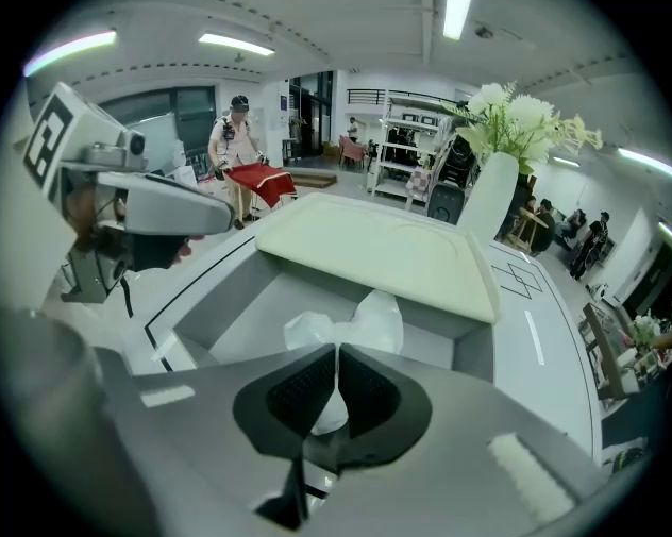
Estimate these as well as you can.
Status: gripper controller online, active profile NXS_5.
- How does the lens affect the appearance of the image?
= The wide-angle lens curves the scene and leaves the corners dark.
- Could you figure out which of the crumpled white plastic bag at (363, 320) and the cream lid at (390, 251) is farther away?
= cream lid
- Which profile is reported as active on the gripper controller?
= NXS_5
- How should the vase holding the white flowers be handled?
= It should be held steadily and kept upright so that it does not tip over.
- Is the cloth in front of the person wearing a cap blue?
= No, it is red.
